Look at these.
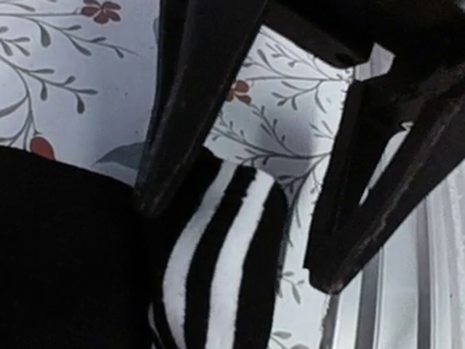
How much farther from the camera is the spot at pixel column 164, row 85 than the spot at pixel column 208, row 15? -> 0.029 meters
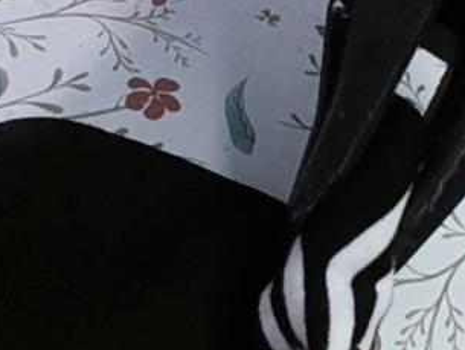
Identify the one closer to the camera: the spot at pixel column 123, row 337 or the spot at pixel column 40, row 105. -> the spot at pixel column 123, row 337
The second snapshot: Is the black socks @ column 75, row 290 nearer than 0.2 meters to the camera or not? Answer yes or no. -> yes
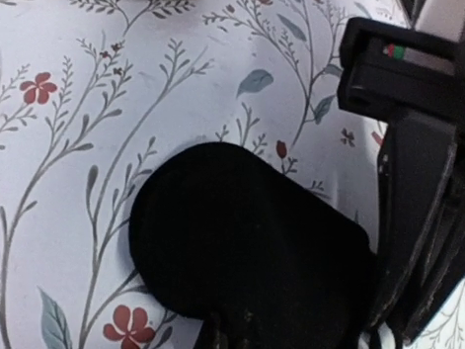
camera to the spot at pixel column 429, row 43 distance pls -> 0.089 meters
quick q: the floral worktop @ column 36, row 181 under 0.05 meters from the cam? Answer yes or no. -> no
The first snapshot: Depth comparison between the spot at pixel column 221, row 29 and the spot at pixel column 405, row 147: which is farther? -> the spot at pixel column 405, row 147
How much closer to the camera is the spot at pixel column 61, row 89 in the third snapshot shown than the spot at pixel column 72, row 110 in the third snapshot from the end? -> 0.032 meters
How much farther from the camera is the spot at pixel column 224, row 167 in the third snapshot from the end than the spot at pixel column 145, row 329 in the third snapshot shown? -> 0.033 meters
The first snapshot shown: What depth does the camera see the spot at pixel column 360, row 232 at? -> 0.116 meters
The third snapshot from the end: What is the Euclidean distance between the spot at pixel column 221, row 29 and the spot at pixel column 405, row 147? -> 0.058 meters
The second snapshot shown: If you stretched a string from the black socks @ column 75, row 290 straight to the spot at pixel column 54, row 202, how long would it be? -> 0.022 meters
